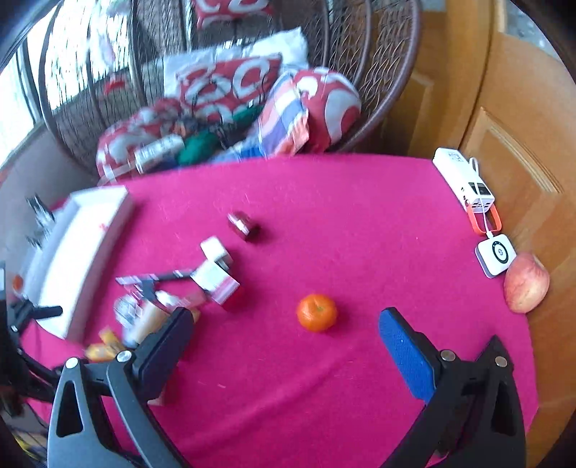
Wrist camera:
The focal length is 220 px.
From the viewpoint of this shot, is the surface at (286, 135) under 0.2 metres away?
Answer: No.
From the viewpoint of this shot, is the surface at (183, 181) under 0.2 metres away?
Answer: No.
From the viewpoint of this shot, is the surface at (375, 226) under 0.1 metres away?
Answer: No.
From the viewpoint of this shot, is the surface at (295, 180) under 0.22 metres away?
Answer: No.
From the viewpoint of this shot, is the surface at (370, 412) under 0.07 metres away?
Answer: No.
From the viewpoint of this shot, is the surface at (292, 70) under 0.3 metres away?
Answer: No.
